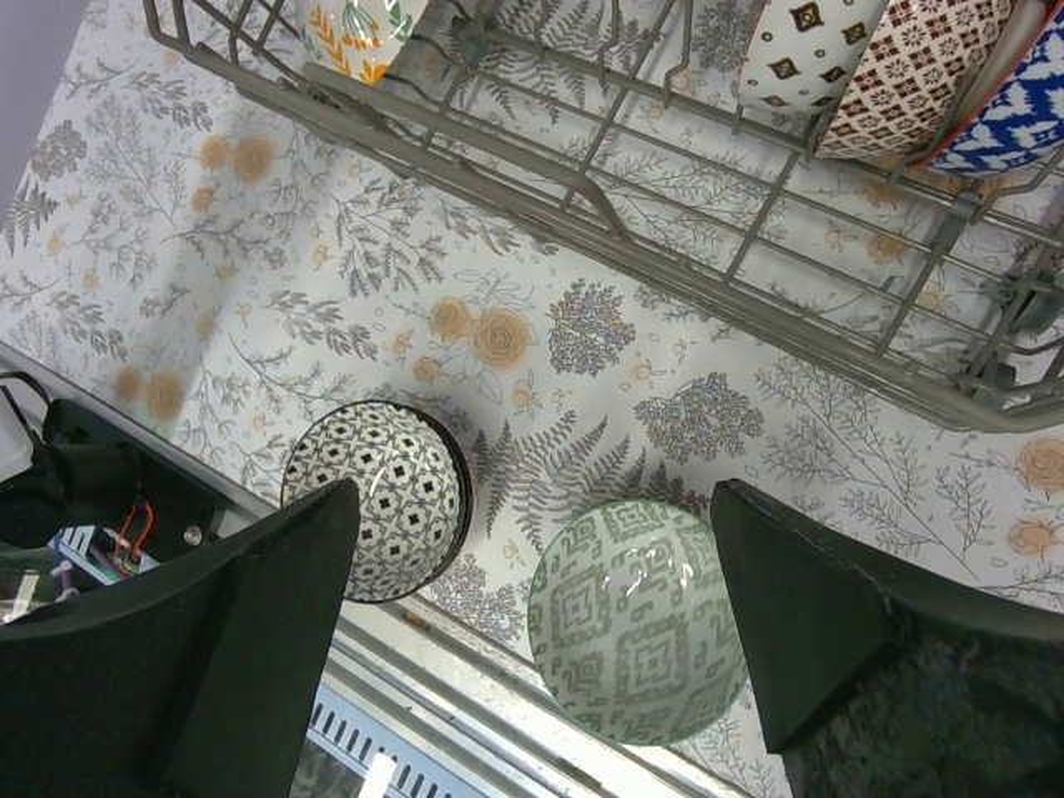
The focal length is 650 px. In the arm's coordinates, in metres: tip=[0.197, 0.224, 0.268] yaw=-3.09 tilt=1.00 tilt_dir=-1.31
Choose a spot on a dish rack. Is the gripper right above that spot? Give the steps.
Dish rack: pixel (988, 378)
Where the gripper would land: (673, 474)
Offset right in the image ≈ 0.168 m
Offset up in the image ≈ 0.050 m
Image right, in the arm's axes = (cos(yaw), sin(yaw)) = (cos(-3.09), sin(-3.09)) = (-0.999, -0.052)
Image up, in the arm's axes = (-sin(yaw), cos(yaw)) = (0.052, -0.999)
Move = offset right × image right + offset up × image up = 0.168 × (-0.999, -0.052) + 0.050 × (0.052, -0.999) = (-0.165, -0.059) m
Target = tip + move = (0.197, 0.224) + (-0.165, -0.059) = (0.032, 0.165) m
Distance to move = √((-0.165)² + (-0.059)²) = 0.175 m
Lined up (within 0.02 m)? 0.175 ≥ 0.02, so no
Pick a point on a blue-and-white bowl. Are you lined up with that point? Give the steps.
Blue-and-white bowl: pixel (1018, 128)
Where the gripper would land: (673, 474)
Offset right in the image ≈ 0.148 m
Offset up in the image ≈ 0.134 m
Image right, in the arm's axes = (cos(yaw), sin(yaw)) = (cos(-3.09), sin(-3.09)) = (-0.999, -0.052)
Image up, in the arm's axes = (-sin(yaw), cos(yaw)) = (0.052, -0.999)
Move = offset right × image right + offset up × image up = 0.148 × (-0.999, -0.052) + 0.134 × (0.052, -0.999) = (-0.141, -0.142) m
Target = tip + move = (0.197, 0.224) + (-0.141, -0.142) = (0.056, 0.082) m
Distance to move = √((-0.141)² + (-0.142)²) = 0.200 m
Lined up (within 0.02 m)? 0.200 ≥ 0.02, so no
